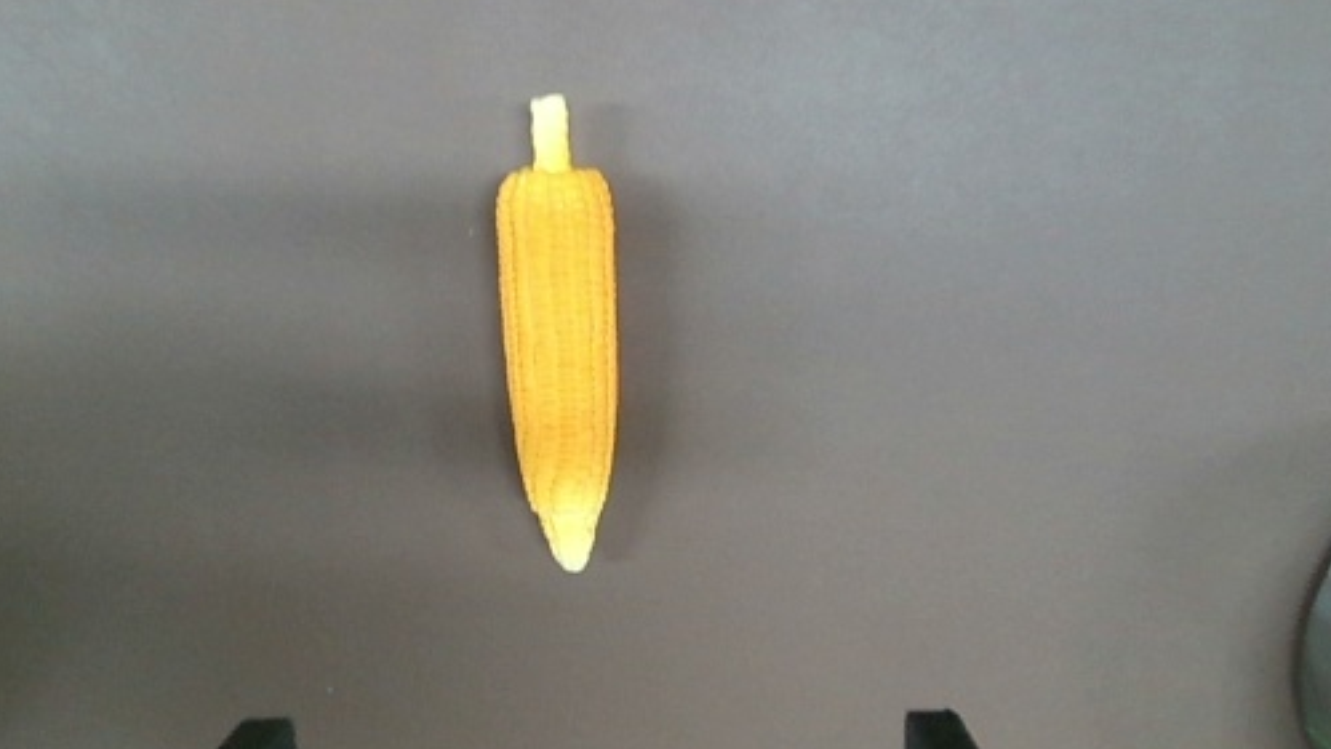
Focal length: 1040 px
Query: Quick question, how long is the corn (mm)?
Result: 211 millimeters
Query: Is the corn more than 99 millimeters wide, edge to edge?
Result: no
Query: What's the distance to the corn from the camera position (mm)?
Result: 432 millimeters
